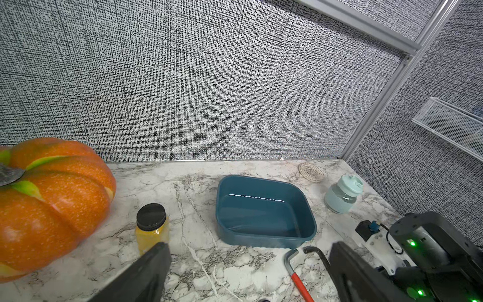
1. Please say whether the yellow jar at (151,217) lies to the right of the robot's hand. Write 1 for yes and 0 for no.
0
2. Still short of the yellow jar at (151,217) after the jaws advance 0.2 m straight ahead? Write 1 for yes and 0 for no.
0
